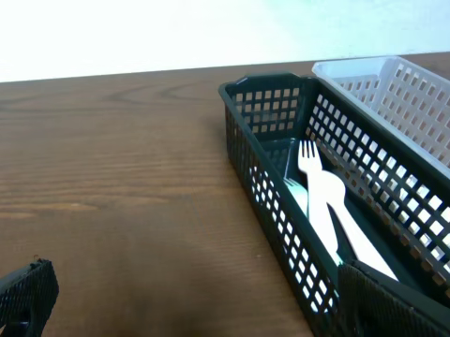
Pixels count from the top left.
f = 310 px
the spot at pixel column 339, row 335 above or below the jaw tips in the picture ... below
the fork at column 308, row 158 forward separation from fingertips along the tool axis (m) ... 0.258
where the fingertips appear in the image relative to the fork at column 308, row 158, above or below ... below
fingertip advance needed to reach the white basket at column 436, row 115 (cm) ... 26.5
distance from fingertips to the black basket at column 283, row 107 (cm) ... 33.1
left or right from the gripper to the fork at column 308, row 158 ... right
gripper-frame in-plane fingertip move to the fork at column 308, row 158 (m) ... 0.137 to the right; 0.075 down
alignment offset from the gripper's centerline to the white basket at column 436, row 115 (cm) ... 27.7 to the right; 2.4 down
